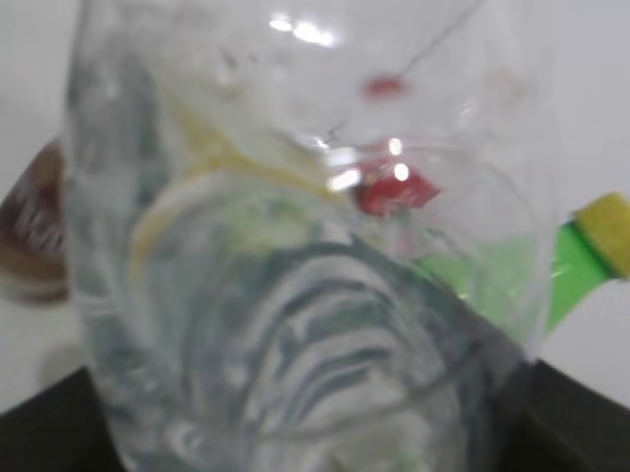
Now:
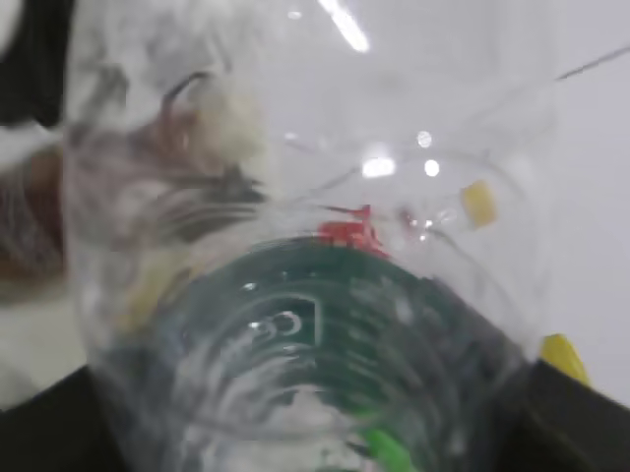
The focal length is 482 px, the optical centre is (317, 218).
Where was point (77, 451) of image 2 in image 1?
on the gripper
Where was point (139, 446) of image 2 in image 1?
on the gripper
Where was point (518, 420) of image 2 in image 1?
on the gripper
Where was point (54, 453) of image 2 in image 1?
on the gripper
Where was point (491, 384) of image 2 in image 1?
on the gripper
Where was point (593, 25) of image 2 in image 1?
out of view
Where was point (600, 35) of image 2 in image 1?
out of view
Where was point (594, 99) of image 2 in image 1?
out of view
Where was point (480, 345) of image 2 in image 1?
on the gripper
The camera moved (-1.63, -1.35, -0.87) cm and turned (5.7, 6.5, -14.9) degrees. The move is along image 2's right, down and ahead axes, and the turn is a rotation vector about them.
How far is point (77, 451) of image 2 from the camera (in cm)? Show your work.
In image 1: it moves with the camera, so can't triangulate
Depth by eye ≈ 5.8 cm
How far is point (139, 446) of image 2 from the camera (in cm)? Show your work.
In image 1: it moves with the camera, so can't triangulate
Depth by eye ≈ 7.4 cm
